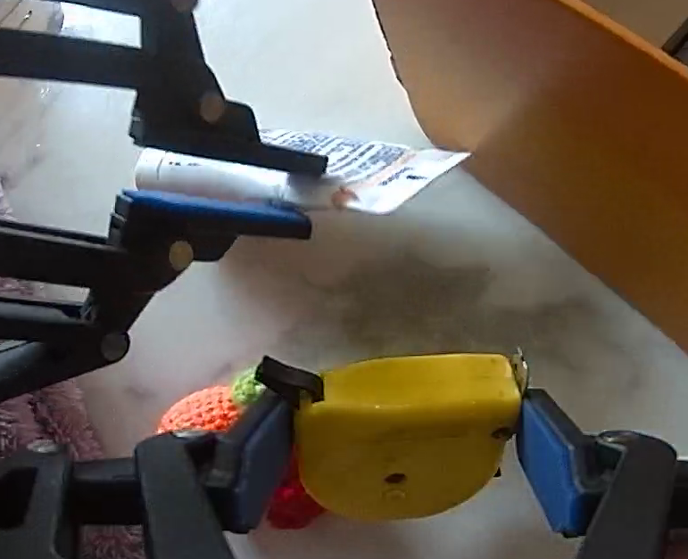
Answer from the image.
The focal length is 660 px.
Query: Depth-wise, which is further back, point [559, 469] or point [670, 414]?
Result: point [670, 414]
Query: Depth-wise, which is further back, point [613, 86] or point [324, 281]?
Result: point [324, 281]
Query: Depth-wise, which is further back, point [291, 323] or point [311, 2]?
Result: point [311, 2]
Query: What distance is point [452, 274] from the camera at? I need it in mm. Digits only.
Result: 214
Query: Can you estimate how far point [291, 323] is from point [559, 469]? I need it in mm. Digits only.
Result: 139
